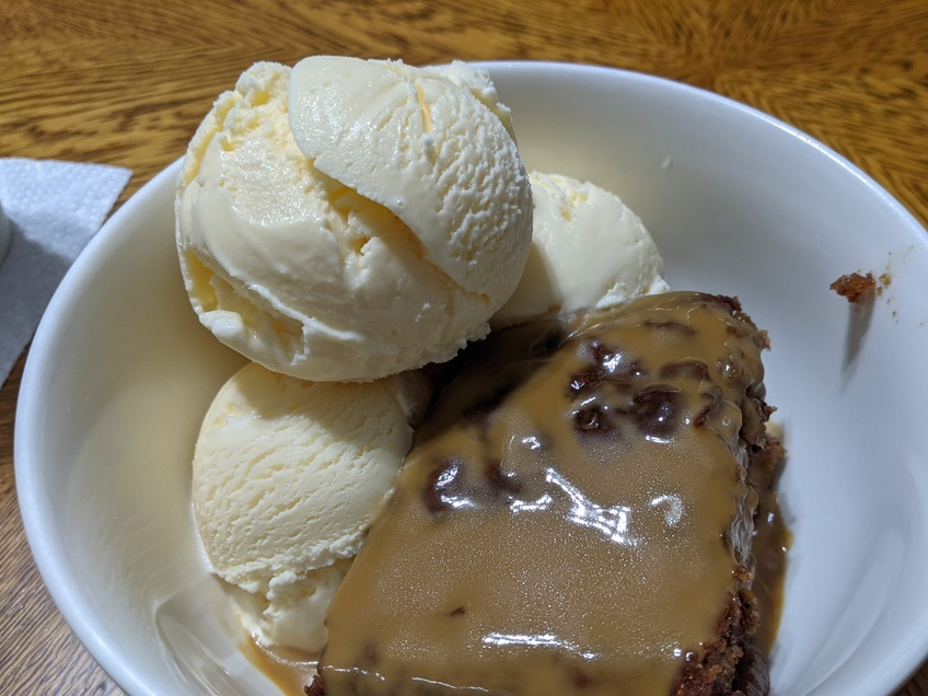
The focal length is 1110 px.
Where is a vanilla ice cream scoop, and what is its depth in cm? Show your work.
Position in the image: (351, 217)
Opposite edges: (178, 253), (526, 180)
Apparent span = √((526 - 178)² + (253 - 180)²) = 356 px
Real span ≈ 5.5 cm
Distance = focal length · real span / apparent span = 1110 · 5.5 / 356 = 17.1 cm
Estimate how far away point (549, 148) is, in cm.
22.1
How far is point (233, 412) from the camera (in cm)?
18.7
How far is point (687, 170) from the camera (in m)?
0.218
